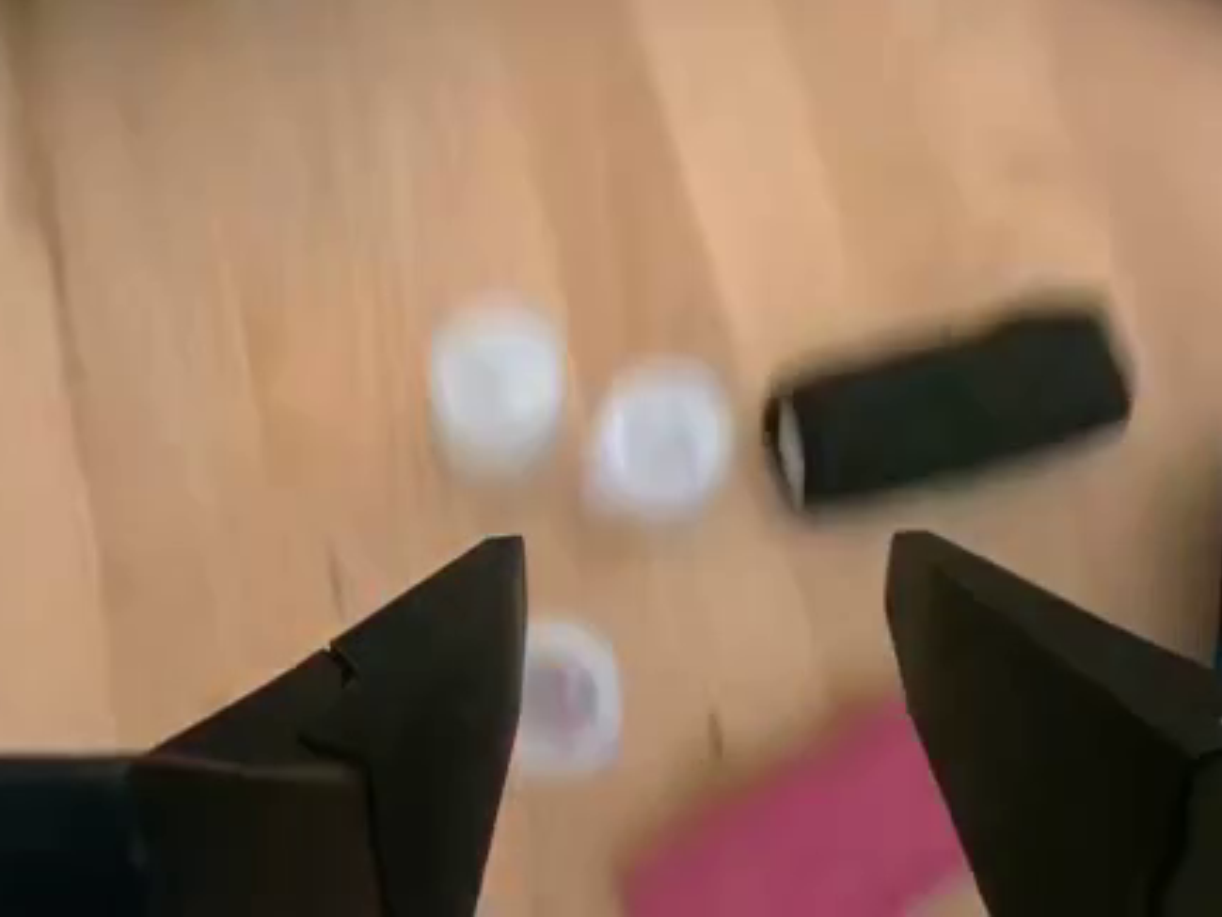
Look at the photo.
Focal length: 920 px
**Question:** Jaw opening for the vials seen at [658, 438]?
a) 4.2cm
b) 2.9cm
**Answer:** a

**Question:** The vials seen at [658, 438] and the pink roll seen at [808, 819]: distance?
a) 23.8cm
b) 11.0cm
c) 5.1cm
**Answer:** b

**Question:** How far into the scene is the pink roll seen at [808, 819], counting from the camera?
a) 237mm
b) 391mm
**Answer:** a

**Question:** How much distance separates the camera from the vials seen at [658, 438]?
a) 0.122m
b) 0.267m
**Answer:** b

